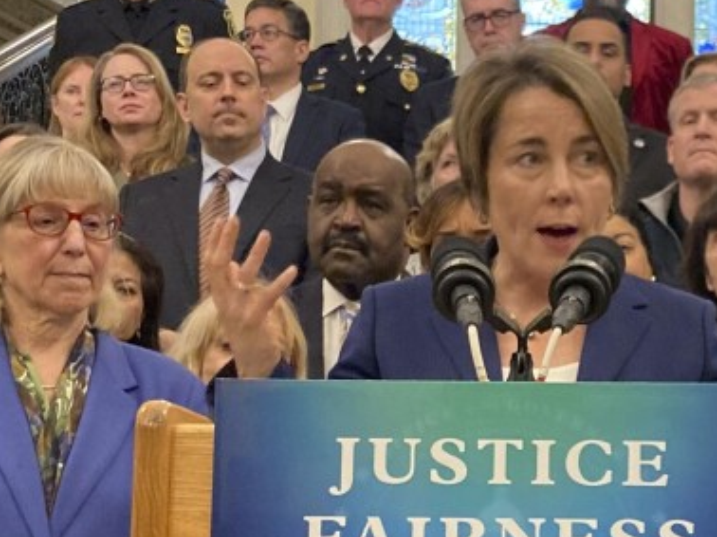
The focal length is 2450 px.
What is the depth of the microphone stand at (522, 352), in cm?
284.8
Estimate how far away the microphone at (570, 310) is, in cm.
283.0
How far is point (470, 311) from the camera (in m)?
2.859
